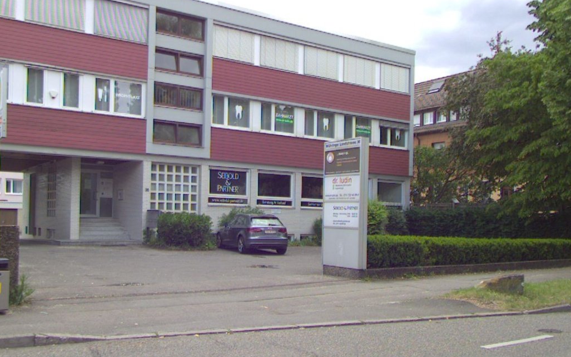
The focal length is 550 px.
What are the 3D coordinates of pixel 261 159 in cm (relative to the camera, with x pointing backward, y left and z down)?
(-2612, 121, -88)

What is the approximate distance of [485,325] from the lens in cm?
856

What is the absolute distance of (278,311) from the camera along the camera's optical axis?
9213 mm

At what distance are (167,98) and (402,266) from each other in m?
17.1

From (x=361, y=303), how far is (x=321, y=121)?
1932 centimetres

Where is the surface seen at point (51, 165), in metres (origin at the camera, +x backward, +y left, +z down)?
(-24.17, 10.77, -0.59)

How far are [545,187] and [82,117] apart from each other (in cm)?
1838

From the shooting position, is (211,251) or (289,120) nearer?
(211,251)

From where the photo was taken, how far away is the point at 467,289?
1096cm

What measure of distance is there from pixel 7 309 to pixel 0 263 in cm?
84

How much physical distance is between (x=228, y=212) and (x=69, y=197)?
6972 millimetres

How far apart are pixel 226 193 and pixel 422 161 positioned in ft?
42.9

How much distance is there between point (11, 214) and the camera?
4749 centimetres

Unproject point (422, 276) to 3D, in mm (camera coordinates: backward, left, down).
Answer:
(-13580, -3225, 2272)

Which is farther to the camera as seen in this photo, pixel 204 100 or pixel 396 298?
pixel 204 100

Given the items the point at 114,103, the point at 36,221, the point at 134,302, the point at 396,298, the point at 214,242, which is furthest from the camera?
the point at 36,221

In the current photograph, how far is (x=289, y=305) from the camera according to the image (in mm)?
9646

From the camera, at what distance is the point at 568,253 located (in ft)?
62.1

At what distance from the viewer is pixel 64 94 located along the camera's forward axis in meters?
20.9

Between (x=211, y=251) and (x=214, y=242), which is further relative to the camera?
(x=214, y=242)

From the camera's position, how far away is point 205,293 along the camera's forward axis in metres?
10.1

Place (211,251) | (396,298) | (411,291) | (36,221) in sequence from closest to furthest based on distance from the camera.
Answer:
1. (396,298)
2. (411,291)
3. (211,251)
4. (36,221)

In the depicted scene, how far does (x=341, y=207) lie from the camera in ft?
43.6
